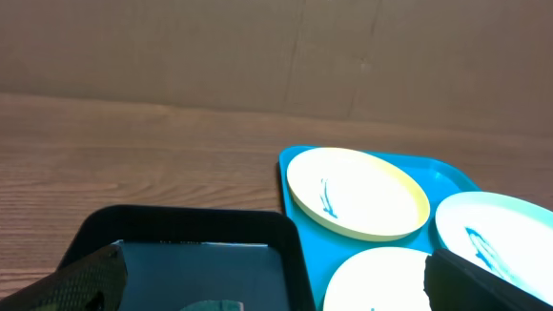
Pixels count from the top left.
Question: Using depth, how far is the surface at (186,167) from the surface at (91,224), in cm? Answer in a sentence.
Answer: In the real scene, the surface at (186,167) and the surface at (91,224) are separated by 16.1 cm, point to point.

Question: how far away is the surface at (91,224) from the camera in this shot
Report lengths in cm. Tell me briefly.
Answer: The surface at (91,224) sits 27.0 cm from the camera.

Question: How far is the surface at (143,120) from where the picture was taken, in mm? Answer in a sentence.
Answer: The range from the camera to the surface at (143,120) is 514 mm.

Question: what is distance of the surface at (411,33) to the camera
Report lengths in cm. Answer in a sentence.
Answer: The distance from the camera to the surface at (411,33) is 59.7 cm.

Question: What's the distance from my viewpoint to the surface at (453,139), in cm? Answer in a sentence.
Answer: Along the camera's viewing axis, the surface at (453,139) is 66.0 cm out.

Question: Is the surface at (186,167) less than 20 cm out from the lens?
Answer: No

